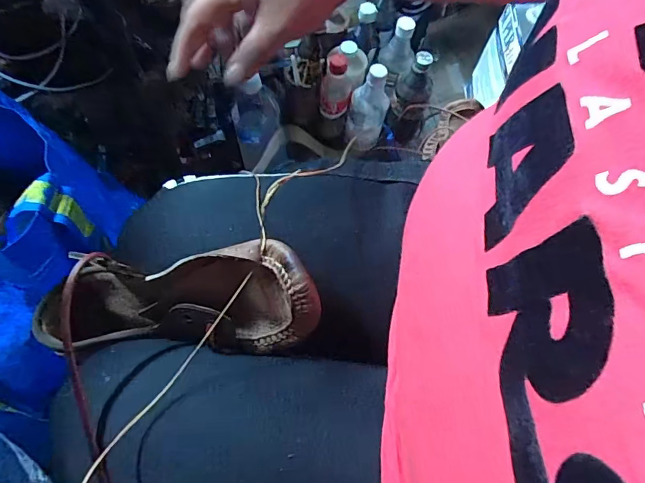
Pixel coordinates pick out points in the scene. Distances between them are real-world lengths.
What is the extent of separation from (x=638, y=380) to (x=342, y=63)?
0.68m

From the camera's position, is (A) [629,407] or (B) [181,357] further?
(B) [181,357]

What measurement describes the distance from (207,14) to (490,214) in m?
0.24

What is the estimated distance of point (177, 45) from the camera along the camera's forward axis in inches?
12.46

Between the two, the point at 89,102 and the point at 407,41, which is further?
the point at 407,41

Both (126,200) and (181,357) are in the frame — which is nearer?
(181,357)

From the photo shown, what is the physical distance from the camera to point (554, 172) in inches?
5.57

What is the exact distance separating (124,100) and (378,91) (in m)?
0.40

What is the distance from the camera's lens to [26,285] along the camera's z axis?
0.34 meters

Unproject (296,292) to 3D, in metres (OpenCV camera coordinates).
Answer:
(-0.016, 0.032, 0.266)

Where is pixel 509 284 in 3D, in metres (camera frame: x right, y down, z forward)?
(0.067, 0.016, 0.156)

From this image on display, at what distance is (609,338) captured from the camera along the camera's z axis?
0.361 feet

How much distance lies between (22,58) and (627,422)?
2.149 feet

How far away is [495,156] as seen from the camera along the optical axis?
18.6 cm

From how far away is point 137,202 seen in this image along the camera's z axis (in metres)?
0.63

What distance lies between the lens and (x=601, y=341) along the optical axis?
0.11 m

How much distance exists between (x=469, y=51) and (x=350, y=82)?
43.2 centimetres

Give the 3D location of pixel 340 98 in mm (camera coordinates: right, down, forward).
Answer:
(32, -257, 771)

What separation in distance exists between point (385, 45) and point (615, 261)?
0.80 m

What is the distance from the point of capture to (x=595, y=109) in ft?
0.43

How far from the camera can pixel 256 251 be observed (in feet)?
0.89

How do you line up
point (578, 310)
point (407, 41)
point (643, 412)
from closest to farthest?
point (643, 412)
point (578, 310)
point (407, 41)

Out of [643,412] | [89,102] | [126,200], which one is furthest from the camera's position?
[126,200]
